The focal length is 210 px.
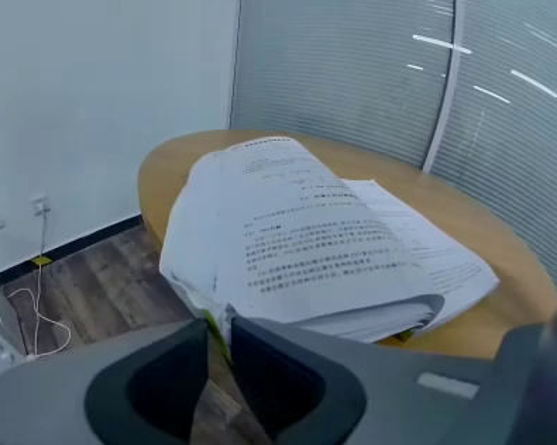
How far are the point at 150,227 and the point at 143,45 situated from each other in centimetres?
123.6

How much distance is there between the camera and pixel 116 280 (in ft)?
2.83

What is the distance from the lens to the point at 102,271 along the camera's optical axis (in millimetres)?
876

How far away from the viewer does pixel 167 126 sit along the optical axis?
111.4cm

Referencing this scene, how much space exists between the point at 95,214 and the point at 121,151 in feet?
1.37

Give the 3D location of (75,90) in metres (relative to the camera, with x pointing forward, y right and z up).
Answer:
(0.585, -0.888, 0.630)

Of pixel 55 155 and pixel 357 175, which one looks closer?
pixel 357 175

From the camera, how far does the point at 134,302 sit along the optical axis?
0.81 metres

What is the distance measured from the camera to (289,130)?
112.2 cm

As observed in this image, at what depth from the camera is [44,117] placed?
51.0 centimetres

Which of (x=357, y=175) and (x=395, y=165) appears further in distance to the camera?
(x=395, y=165)

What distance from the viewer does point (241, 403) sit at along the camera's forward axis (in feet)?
2.02

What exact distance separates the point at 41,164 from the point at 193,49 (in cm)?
110.1

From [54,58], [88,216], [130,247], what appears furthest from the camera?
[130,247]

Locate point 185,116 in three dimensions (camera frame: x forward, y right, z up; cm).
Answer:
(119.1, -57.3, 70.2)

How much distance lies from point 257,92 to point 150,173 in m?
1.07

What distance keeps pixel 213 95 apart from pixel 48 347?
1.62 meters

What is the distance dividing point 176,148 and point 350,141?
0.86m

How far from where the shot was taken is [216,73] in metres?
1.11

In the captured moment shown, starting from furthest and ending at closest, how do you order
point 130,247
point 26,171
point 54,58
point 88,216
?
point 130,247
point 88,216
point 26,171
point 54,58

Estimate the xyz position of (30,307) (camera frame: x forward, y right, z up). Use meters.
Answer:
(0.532, -1.136, -0.440)

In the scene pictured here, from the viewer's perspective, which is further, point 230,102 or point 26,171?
point 230,102

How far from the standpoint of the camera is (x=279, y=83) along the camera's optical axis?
3.391ft
